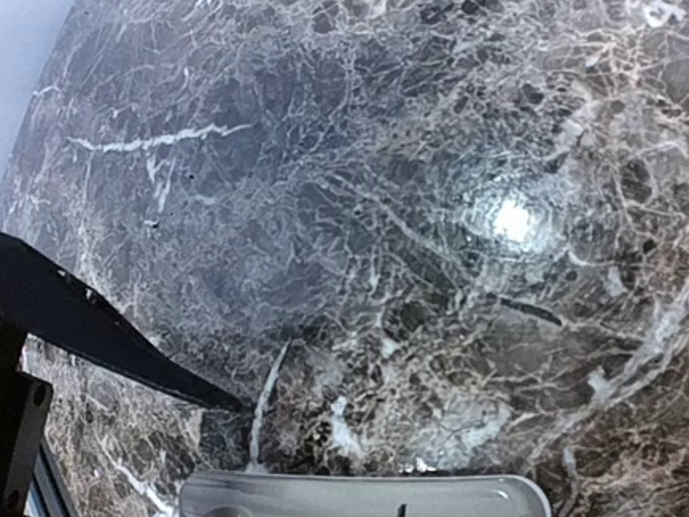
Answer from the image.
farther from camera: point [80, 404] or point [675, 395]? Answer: The farther one is point [80, 404].
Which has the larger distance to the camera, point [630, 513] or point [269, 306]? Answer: It would be point [269, 306].
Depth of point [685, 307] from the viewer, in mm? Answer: About 101 millimetres.
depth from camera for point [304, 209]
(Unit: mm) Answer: The depth is 188 millimetres.
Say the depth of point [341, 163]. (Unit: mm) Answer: Somewhere near 181 millimetres.
